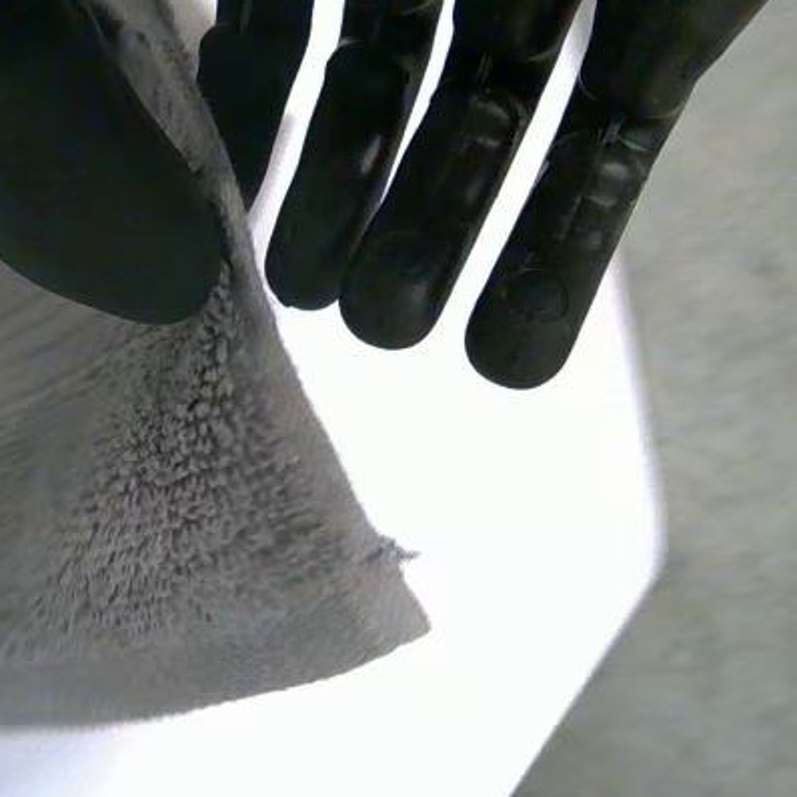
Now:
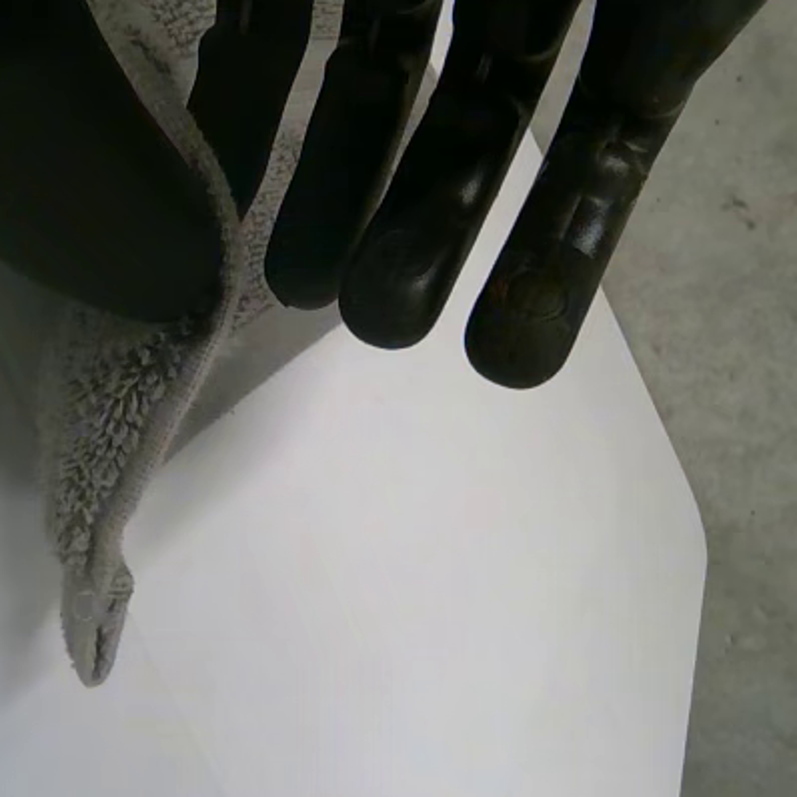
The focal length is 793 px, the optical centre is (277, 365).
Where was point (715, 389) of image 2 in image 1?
[707, 433]
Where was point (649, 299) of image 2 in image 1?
[669, 336]
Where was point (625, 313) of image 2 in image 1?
[644, 343]
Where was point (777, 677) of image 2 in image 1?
[695, 694]
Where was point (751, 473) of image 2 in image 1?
[720, 516]
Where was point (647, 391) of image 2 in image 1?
[645, 418]
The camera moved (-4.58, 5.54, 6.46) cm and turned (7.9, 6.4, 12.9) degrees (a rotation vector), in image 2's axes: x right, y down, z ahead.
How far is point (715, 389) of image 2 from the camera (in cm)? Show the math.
In image 1: (707, 433)
Lens distortion: small
Without the rotation = (707, 433) rotated by (-7.9, -6.4, -12.9) degrees = (620, 453)
Shift in x = 620 - 715 = -95 px
Pixels from centre = 620 - 277 = 343 px
Depth = (focal length * move right - pixels from centre * move ahead) / shift = (793 * (-4.58) - 343 * 6.46) / (-95) = (-3631.94 - 2215.78) / (-95) = -5847.72 / (-95) = 61.6 cm
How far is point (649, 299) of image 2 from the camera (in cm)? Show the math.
In image 1: (669, 336)
Lens distortion: small
Without the rotation = (669, 336) rotated by (-7.9, -6.4, -12.9) degrees = (560, 370)
Shift in x = 560 - 649 = -89 px
Pixels from centre = 560 - 277 = 283 px
Depth = (focal length * move right - pixels from centre * move ahead) / shift = (793 * (-4.58) - 283 * 6.46) / (-89) = (-3631.94 - 1828.18) / (-89) = -5460.12 / (-89) = 61.3 cm
